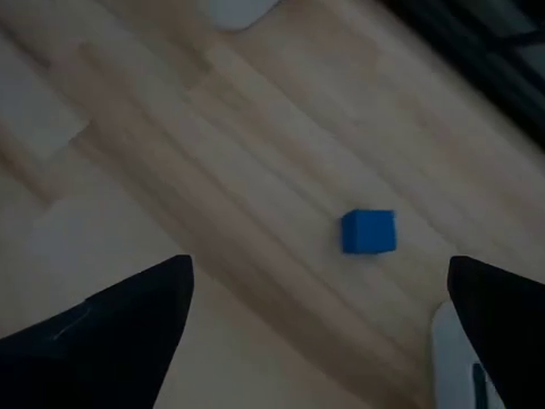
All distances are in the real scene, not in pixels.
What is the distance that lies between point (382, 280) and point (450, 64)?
0.672 ft

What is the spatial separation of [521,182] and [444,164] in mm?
75

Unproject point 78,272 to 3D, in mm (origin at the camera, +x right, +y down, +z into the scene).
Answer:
(-130, 46, 253)

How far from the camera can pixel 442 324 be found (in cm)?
26.9

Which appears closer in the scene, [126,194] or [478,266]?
[478,266]

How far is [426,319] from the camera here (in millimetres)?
279

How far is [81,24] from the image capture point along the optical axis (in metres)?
0.286

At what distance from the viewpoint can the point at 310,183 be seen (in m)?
0.286

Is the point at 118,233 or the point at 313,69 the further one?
the point at 313,69

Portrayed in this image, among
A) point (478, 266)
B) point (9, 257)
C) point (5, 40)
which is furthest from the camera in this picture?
point (5, 40)

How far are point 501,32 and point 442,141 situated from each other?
12.1 cm

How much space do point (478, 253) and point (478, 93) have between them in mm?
145

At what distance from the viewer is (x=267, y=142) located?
0.288m

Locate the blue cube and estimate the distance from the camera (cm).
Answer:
[367,231], 25.3 cm

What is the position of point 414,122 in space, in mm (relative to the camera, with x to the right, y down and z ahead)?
(122, -70, 309)

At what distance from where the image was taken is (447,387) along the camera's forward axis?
256mm

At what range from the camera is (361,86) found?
308mm

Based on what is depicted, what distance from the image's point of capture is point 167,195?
0.887 ft
